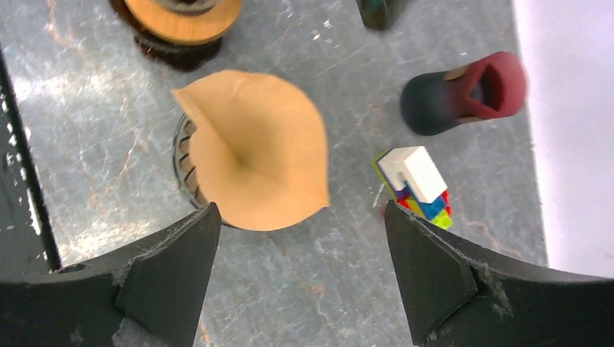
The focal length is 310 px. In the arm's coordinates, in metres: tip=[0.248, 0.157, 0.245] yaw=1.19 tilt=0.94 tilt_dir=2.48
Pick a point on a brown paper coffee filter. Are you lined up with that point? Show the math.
Brown paper coffee filter: at (258, 147)
Spot straight below the gripper: (263, 197)
Gap right in the picture ≈ 0.004 m
Gap up in the picture ≈ 0.039 m
Picture right, in the arm's axes = (cos(yaw), sin(yaw)) = (cos(1.19), sin(1.19)) = (0.372, 0.928)
Picture up, in the arm's axes = (-sin(yaw), cos(yaw)) = (-0.928, 0.372)
Move = gap right · picture right + gap up · picture up = 0.004 · (0.372, 0.928) + 0.039 · (-0.928, 0.372) = (-0.035, 0.018) m
Goal = tip + move = (0.248, 0.157) + (-0.035, 0.018) = (0.213, 0.175) m
Length of the move = √((-0.035)² + 0.018²) = 0.039 m
Lined up (within 0.02 m)? 0.039 ≥ 0.02, so no
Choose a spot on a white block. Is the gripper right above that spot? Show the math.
White block: at (405, 165)
Spot straight below the gripper: (263, 197)
Gap right in the picture ≈ 0.187 m
Gap up in the picture ≈ 0.026 m
Picture right, in the arm's axes = (cos(yaw), sin(yaw)) = (cos(1.19), sin(1.19)) = (0.372, 0.928)
Picture up, in the arm's axes = (-sin(yaw), cos(yaw)) = (-0.928, 0.372)
Move = gap right · picture right + gap up · picture up = 0.187 · (0.372, 0.928) + 0.026 · (-0.928, 0.372) = (0.045, 0.183) m
Goal = tip + move = (0.248, 0.157) + (0.045, 0.183) = (0.293, 0.340) m
Length of the move = √(0.045² + 0.183²) = 0.188 m
Lined up (within 0.02 m)? 0.188 ≥ 0.02, so no
